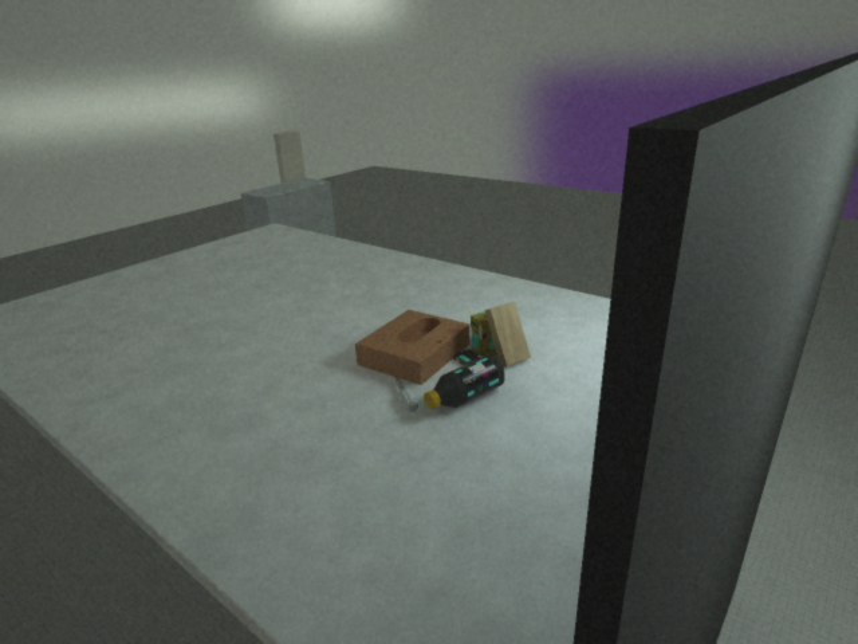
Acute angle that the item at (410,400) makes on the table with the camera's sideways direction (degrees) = 71
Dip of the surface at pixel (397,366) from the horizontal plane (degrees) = 90
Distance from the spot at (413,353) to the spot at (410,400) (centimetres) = 11.8
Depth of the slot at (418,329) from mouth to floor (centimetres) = 3.1
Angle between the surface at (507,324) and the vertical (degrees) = 28
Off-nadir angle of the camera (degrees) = 64
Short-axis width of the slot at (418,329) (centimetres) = 5.0
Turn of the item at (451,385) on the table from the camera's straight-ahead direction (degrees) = 54
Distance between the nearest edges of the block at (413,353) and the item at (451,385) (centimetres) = 5.6
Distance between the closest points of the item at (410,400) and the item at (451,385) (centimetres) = 1.5
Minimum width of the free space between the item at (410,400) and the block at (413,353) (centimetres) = 1.5
